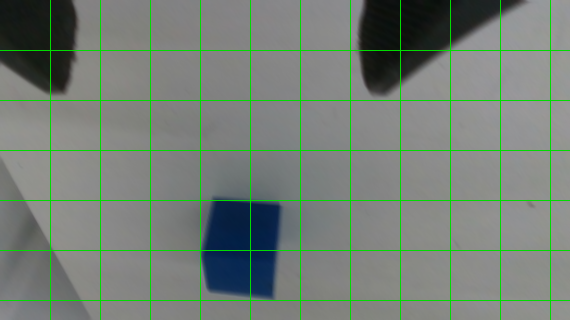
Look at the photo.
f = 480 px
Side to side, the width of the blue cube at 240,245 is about 52 mm.
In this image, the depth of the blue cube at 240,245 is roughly 330 mm.
